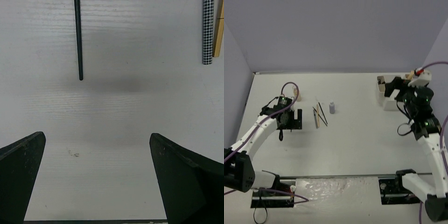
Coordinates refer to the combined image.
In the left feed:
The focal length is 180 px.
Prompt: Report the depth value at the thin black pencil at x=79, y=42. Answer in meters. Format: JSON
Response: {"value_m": 0.202}

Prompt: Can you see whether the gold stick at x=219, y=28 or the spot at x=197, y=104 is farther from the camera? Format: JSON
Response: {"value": "spot at x=197, y=104"}

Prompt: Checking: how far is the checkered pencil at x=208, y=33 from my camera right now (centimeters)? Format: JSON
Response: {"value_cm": 20.2}

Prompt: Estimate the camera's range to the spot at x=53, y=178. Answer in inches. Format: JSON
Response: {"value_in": 10.7}

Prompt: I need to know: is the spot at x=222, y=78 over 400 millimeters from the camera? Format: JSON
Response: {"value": false}

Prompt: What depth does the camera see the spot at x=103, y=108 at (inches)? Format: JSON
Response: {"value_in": 9.2}

